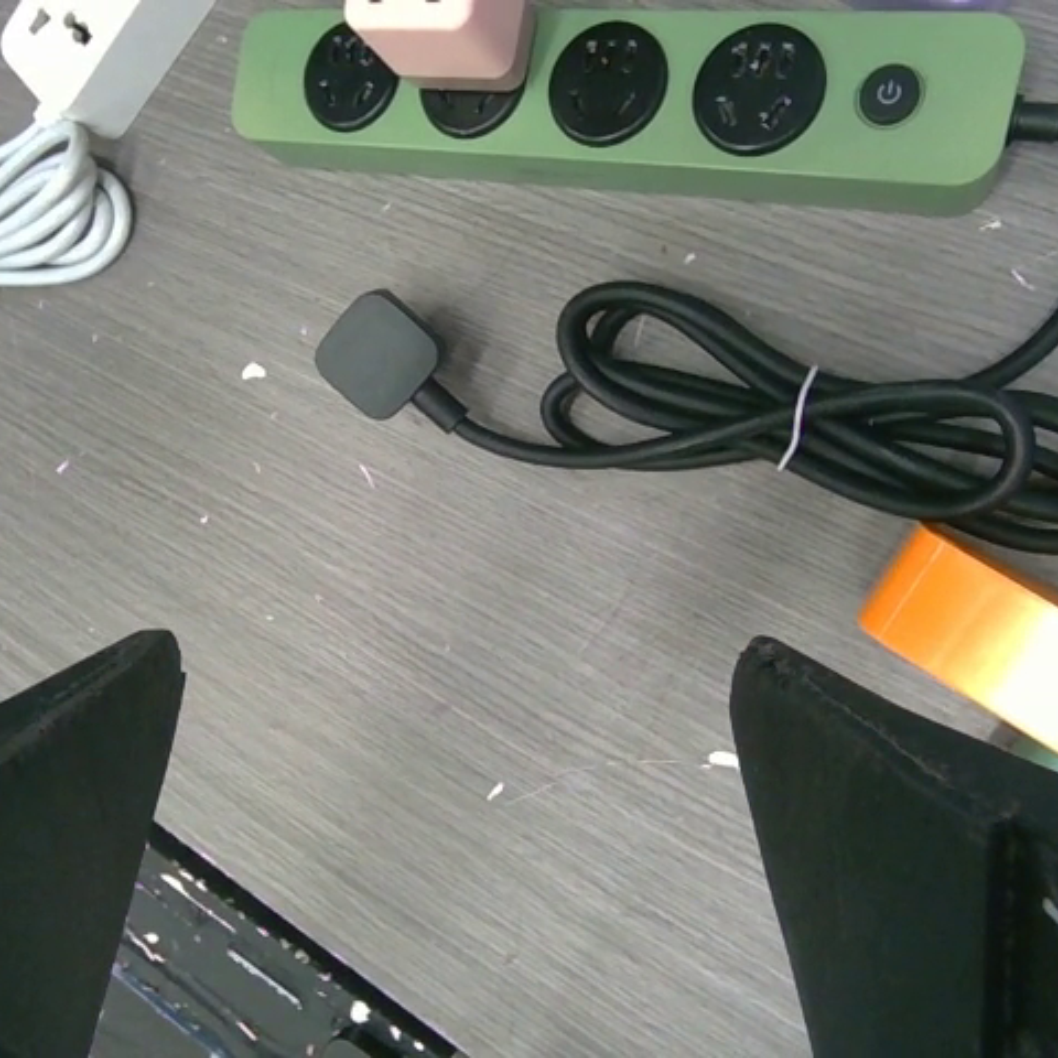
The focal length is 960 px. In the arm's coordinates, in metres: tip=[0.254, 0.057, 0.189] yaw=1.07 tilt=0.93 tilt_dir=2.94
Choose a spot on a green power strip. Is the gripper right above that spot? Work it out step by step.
Green power strip: pixel (818, 109)
Spot straight below the gripper: (652, 596)
Error right in the picture ≈ 0.053 m
Error up in the picture ≈ 0.138 m
Picture right, in the arm's axes = (cos(yaw), sin(yaw)) = (cos(1.07), sin(1.07)) = (0.480, 0.877)
Picture up, in the arm's axes = (-sin(yaw), cos(yaw)) = (-0.877, 0.480)
Move = error right · picture right + error up · picture up = 0.053 · (0.480, 0.877) + 0.138 · (-0.877, 0.480) = (-0.096, 0.113) m
Goal = tip + move = (0.254, 0.057) + (-0.096, 0.113) = (0.158, 0.170) m
Distance to move = √((-0.096)² + 0.113²) = 0.148 m
Lined up (within 0.02 m)? 0.148 ≥ 0.02, so no
